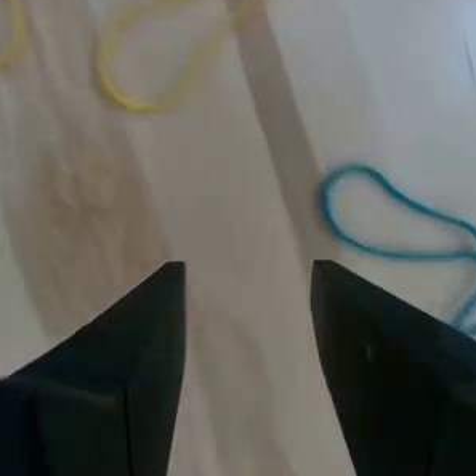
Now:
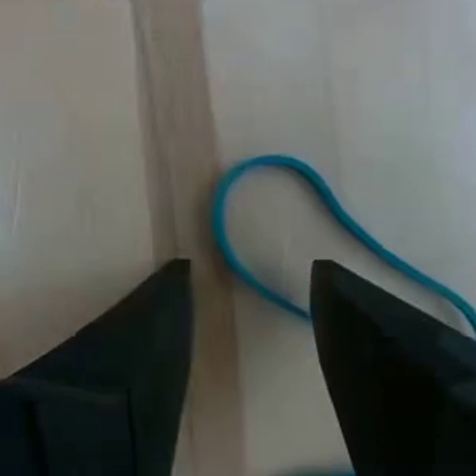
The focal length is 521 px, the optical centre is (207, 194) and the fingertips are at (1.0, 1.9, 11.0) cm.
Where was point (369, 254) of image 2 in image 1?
[413, 210]
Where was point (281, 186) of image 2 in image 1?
[359, 182]
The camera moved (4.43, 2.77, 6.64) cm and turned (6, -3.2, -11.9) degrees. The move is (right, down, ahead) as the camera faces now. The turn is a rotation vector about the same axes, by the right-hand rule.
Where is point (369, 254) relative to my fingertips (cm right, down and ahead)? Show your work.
Same point in image 1: (413, 210)
Lens distortion: small
Corrected for the turn = (413, 210) rotated by (-6, 3.2, 11.9) degrees = (436, 313)
Shift in x = 436 - 369 = 67 px
Pixels from centre = 436 - 207 = 229 px
Depth = (focal length * move right - pixels from centre * move ahead) / shift = (521 * 4.43 - 229 * 6.64) / 67 = (2308.03 - 1520.56) / 67 = 787.47 / 67 = 11.8 cm
Right of the camera = (x - centre x) * depth / focal length = (369 - 207) * 11.8 / 521 = 3.7 cm
Down from the camera = (y - centre y) * depth / focal length = (254 - 194) * 11.8 / 521 = 1.4 cm
Offset = (right, down, depth) - fingertips = (3.7, 1.4, 11.8) - (1.0, 1.9, 11.0) = (2.7, -0.5, 0.8) cm
Would the fingertips close on that exact spot? maybe
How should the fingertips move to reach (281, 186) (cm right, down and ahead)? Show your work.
Same point in image 1: (359, 182)
Lens distortion: small
Corrected for the turn = (359, 182) rotated by (-6, 3.2, 11.9) degrees = (385, 272)
Shift in x = 385 - 281 = 104 px
Pixels from centre = 385 - 207 = 178 px
Depth = (focal length * move right - pixels from centre * move ahead) / shift = (521 * 4.43 - 178 * 6.64) / 104 = (2308.03 - 1181.92) / 104 = 1126.11 / 104 = 10.8 cm
Right of the camera = (x - centre x) * depth / focal length = (281 - 207) * 10.8 / 521 = 1.5 cm
Down from the camera = (y - centre y) * depth / focal length = (186 - 194) * 10.8 / 521 = -0.2 cm
Offset = (right, down, depth) - fingertips = (1.5, -0.2, 10.8) - (1.0, 1.9, 11.0) = (0.5, -2.1, -0.2) cm
Would the fingertips close on that exact spot? no
